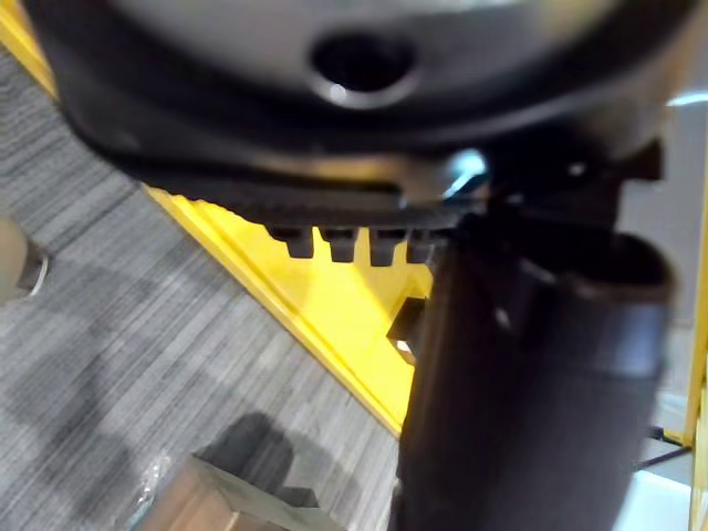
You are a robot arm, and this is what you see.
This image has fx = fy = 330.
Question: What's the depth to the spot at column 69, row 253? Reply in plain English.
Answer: Seen from the camera, the spot at column 69, row 253 lies at a depth of 0.538 meters.

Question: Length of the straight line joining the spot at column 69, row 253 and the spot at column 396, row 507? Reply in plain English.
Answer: The vector from the spot at column 69, row 253 to the spot at column 396, row 507 has a length of 0.686 meters.

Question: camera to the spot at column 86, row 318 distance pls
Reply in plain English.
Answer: From where the picture was taken, the spot at column 86, row 318 is about 0.557 meters away.

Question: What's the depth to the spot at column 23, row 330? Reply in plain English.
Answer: The distance from the camera to the spot at column 23, row 330 is 0.502 meters.

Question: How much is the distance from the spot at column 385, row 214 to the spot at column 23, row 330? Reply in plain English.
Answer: Measured in 3D, the distance from the spot at column 385, row 214 to the spot at column 23, row 330 is 0.697 meters.

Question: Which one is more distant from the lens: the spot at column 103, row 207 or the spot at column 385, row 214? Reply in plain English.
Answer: Of the pair the spot at column 103, row 207 and the spot at column 385, row 214, the one farther out is the spot at column 103, row 207.

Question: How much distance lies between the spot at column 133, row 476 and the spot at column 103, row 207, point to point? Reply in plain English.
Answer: Going straight from the spot at column 133, row 476 to the spot at column 103, row 207 covers 0.497 meters.

